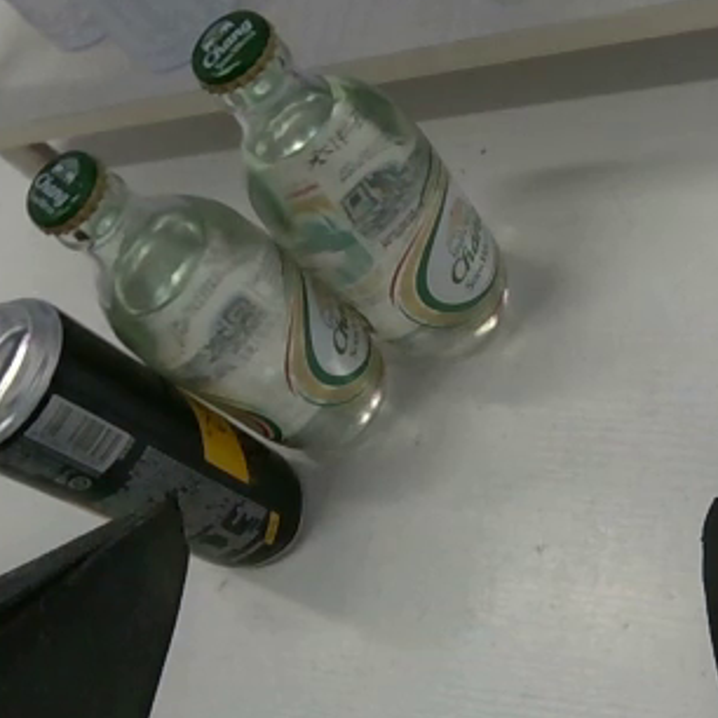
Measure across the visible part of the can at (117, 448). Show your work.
Real size ≈ 5.2 cm
Edges: (92, 510), (150, 371)
Size in pixels = √((150 − 92)² + (510 − 371)²) = 151 px
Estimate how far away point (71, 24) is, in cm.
48.1
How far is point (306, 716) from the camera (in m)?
0.36
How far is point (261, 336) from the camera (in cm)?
32.7
